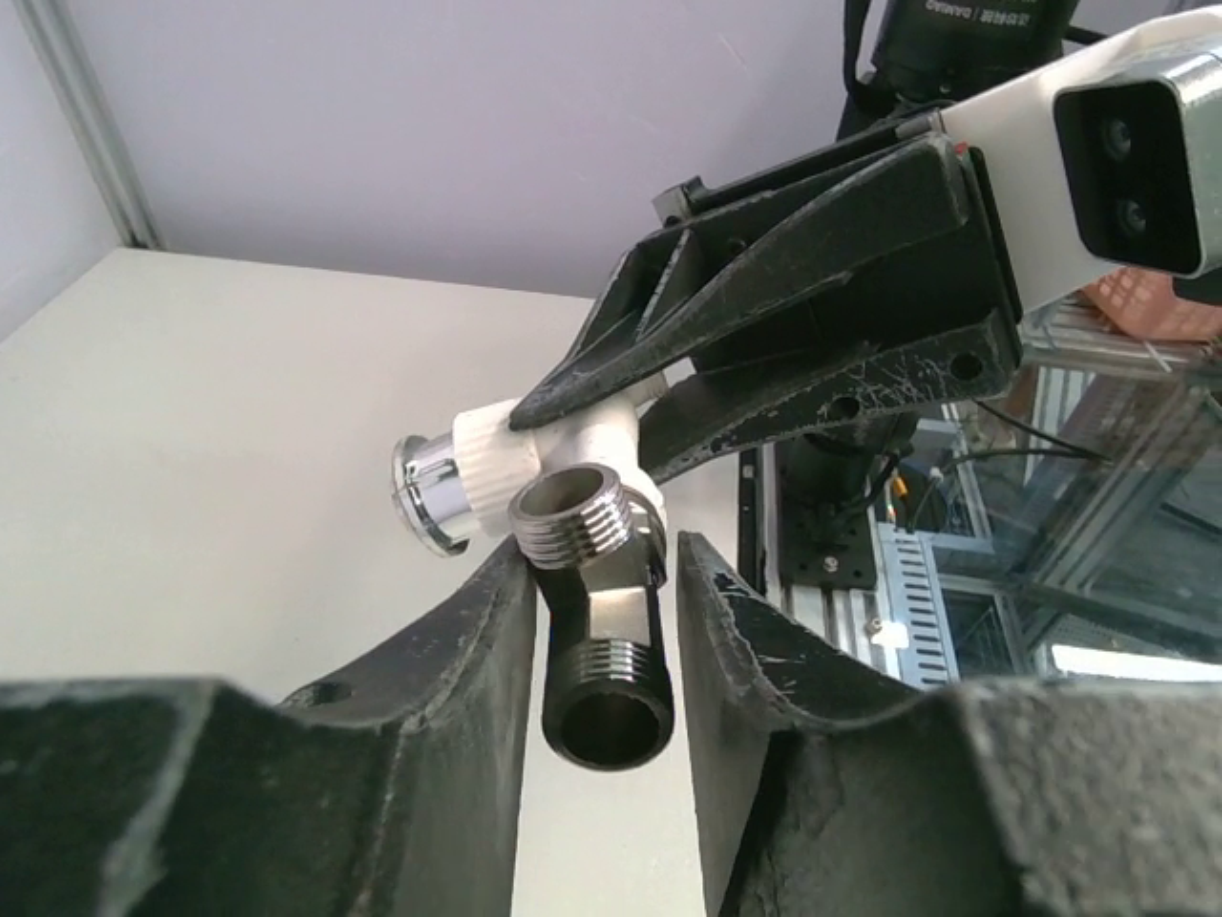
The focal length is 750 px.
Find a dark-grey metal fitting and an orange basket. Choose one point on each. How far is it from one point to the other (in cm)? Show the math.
Dark-grey metal fitting: at (592, 539), depth ≈ 12.7 cm
Orange basket: at (1135, 297), depth ≈ 77.1 cm
Gap in the image plane ≈ 57.8 cm
Depth gap = 77.1 - 12.7 = 64.4 cm
Straight-line distance = √(gap in the image plane² + depth gap²) = √(57.8² + 64.4²) = 86.5 cm
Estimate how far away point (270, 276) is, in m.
0.810
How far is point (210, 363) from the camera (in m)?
0.696
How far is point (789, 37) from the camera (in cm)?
65.9
